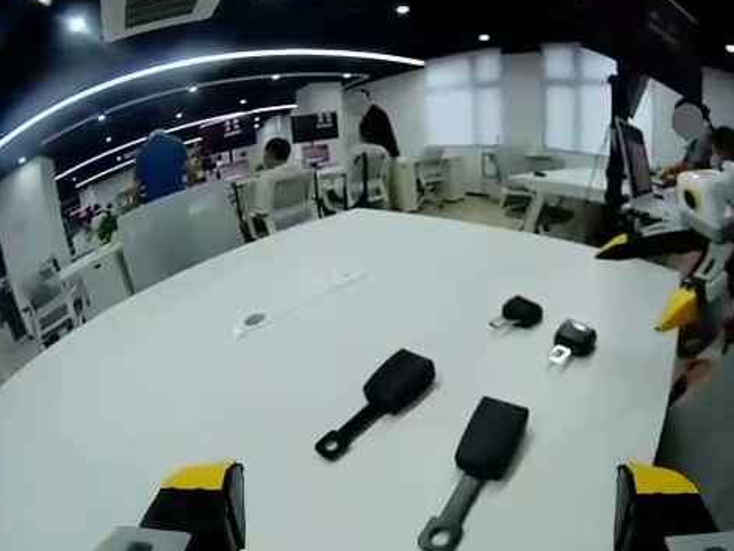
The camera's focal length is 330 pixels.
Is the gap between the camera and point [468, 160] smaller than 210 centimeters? No
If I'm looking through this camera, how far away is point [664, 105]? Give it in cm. 218.4 centimeters
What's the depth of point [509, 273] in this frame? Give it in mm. 596 millimeters
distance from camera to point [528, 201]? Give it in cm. 215.5 centimeters
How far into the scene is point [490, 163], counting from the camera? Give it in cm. 448.9 centimeters
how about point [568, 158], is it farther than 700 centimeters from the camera No
